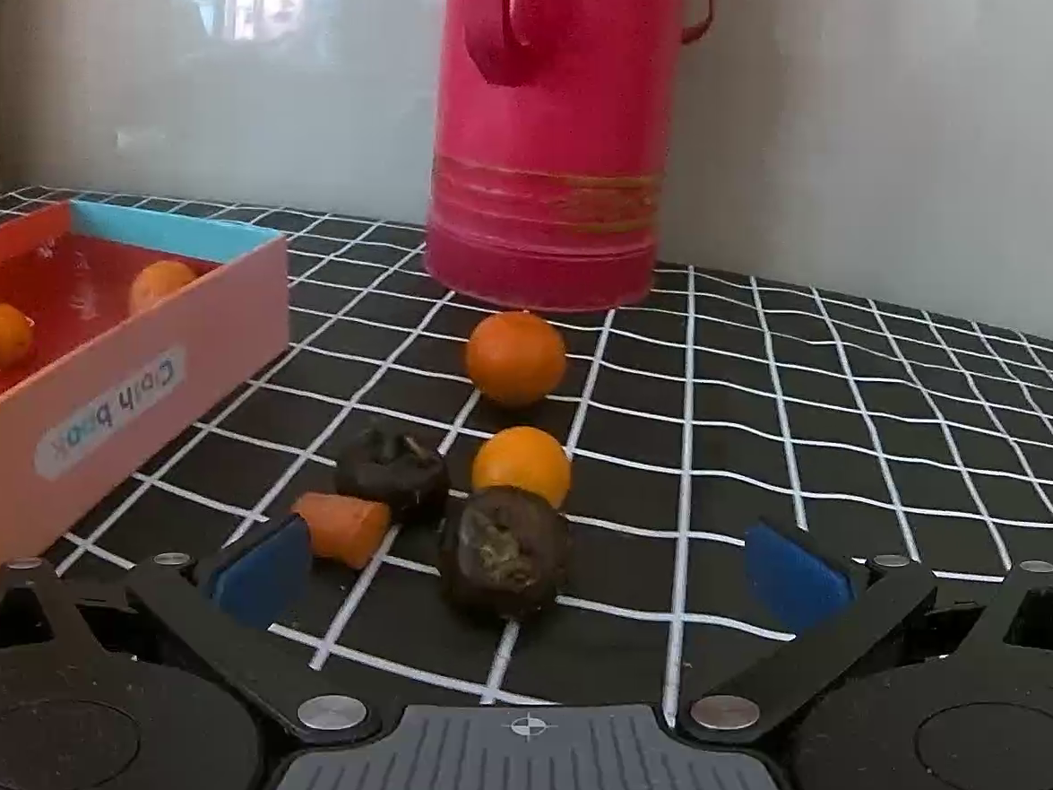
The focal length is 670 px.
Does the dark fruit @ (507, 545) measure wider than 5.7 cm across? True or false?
False.
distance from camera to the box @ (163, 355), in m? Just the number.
0.220
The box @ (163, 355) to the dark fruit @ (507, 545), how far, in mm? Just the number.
144
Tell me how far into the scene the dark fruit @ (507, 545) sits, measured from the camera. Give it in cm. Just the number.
17.5
